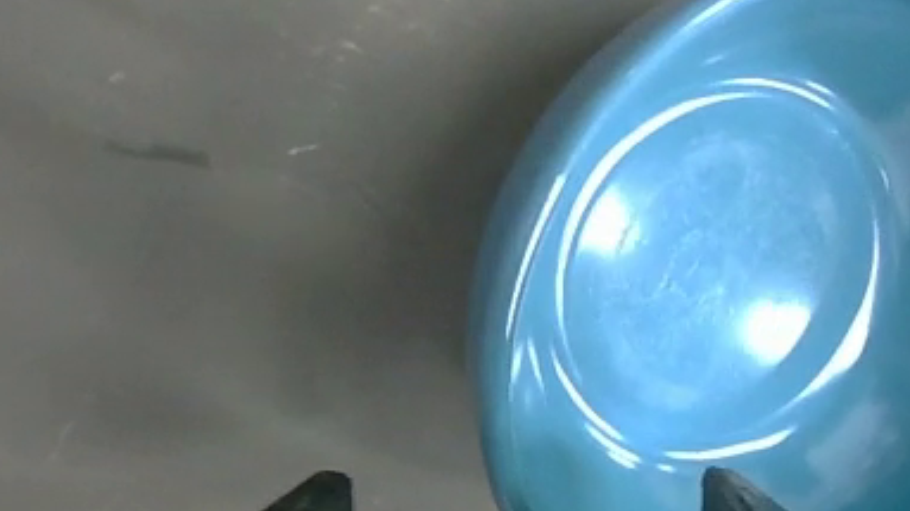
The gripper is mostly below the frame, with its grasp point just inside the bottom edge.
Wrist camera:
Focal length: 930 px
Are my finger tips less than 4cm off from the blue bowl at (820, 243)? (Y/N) N
